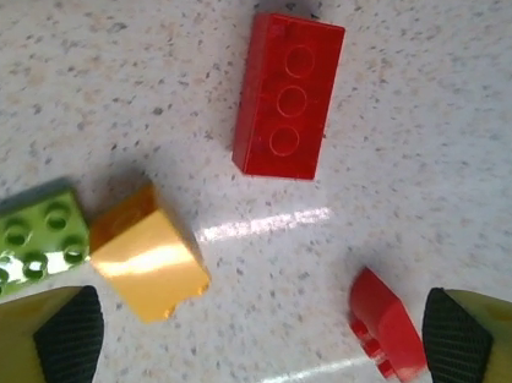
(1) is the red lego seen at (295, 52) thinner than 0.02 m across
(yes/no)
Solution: No.
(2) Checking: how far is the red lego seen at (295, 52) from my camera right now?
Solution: 0.183 m.
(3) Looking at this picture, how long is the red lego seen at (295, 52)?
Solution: 0.063 m.
